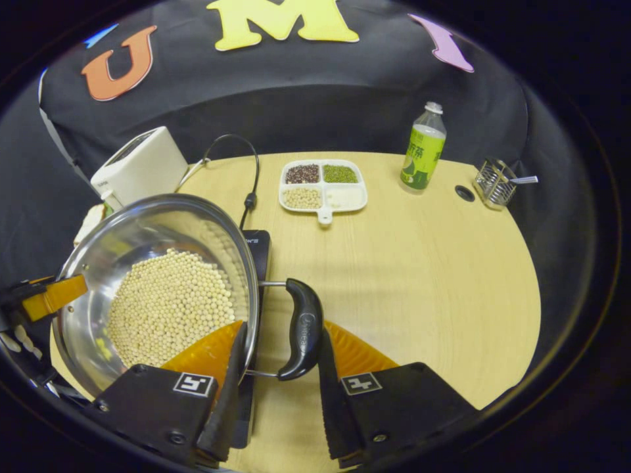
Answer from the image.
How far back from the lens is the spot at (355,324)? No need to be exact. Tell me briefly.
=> Looks like 0.25 metres.
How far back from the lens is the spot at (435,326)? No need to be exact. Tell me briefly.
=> Looks like 0.24 metres.
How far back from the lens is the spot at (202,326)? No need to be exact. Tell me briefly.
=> Looks like 0.16 metres.
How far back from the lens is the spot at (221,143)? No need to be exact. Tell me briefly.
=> Looks like 0.49 metres.
